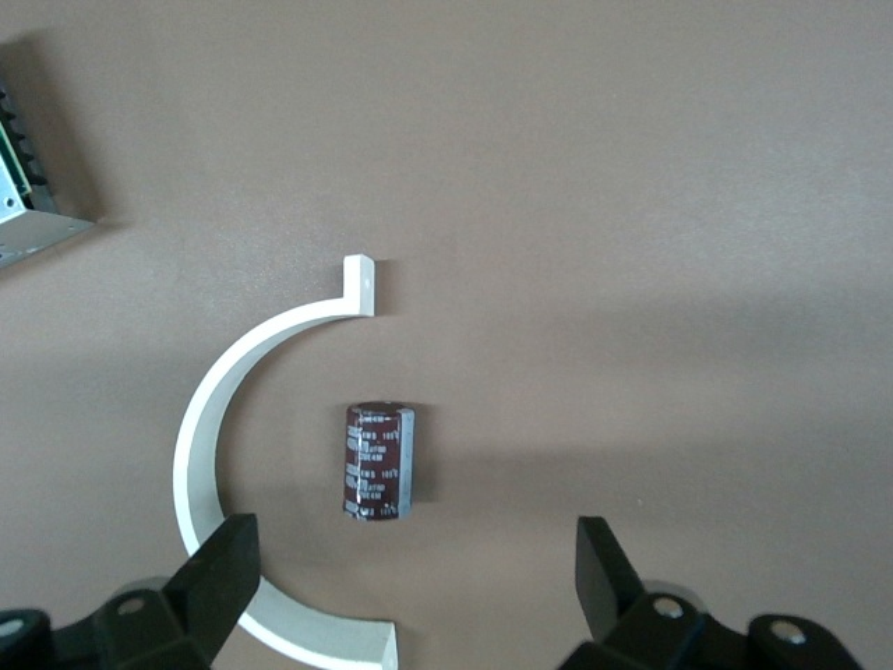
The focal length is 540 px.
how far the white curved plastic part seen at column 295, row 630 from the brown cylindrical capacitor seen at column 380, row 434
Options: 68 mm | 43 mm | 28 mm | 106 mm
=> 106 mm
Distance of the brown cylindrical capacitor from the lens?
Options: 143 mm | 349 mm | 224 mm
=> 224 mm
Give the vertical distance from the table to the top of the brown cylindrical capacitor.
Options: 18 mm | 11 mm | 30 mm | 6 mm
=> 30 mm
